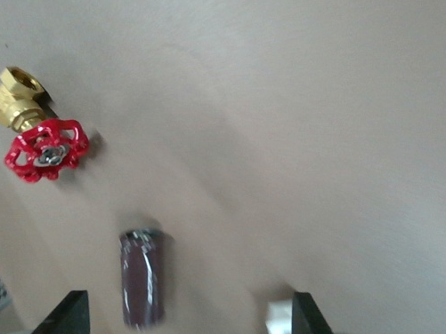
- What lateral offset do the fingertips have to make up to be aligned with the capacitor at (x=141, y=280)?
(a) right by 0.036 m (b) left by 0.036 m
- (b)
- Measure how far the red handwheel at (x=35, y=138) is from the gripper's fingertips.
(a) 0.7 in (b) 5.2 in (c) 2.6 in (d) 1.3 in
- (b)
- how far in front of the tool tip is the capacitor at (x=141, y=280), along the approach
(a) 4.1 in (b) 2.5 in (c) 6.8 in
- (b)
